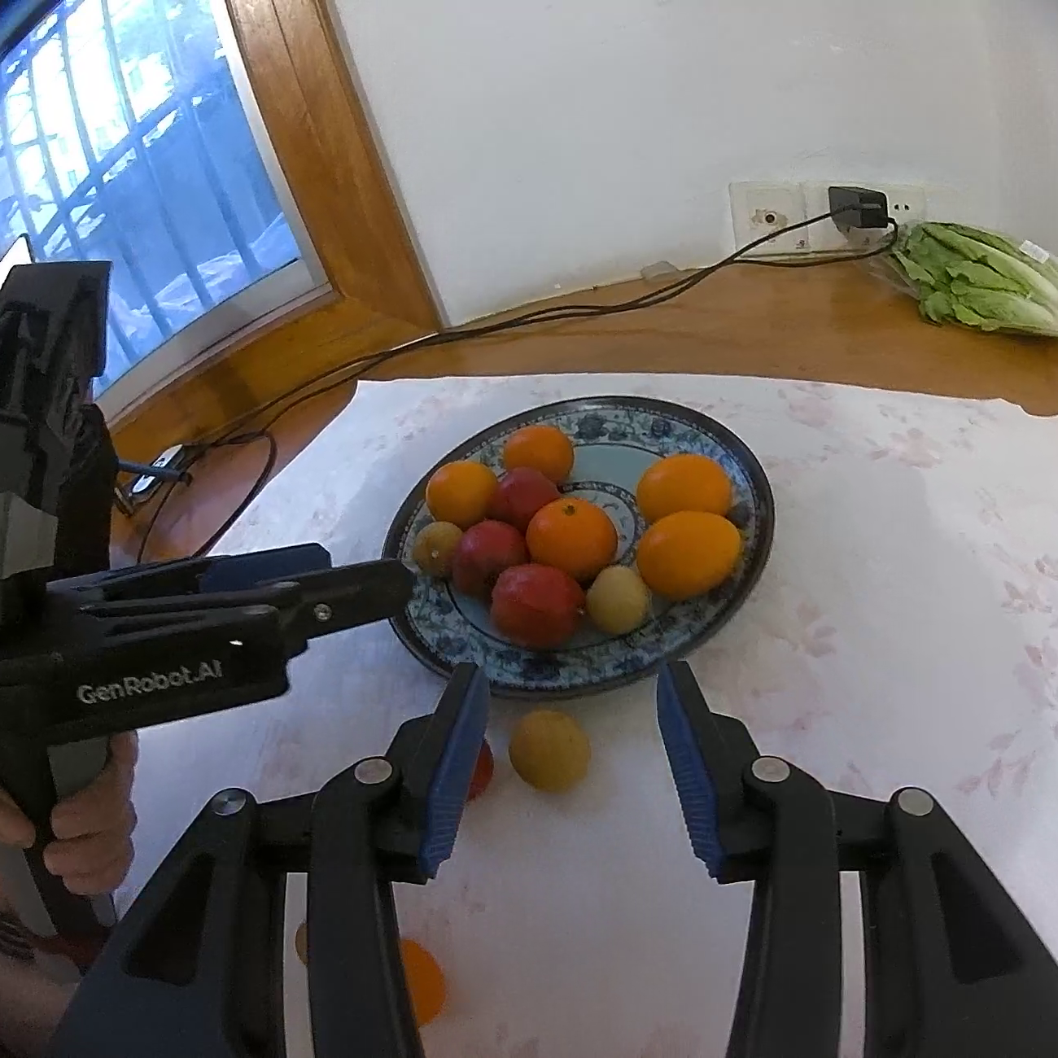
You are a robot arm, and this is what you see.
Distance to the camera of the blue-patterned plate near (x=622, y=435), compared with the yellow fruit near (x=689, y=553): farther.
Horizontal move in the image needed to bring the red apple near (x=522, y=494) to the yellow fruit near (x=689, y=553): right.
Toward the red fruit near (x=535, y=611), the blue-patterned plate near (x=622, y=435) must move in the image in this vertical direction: down.
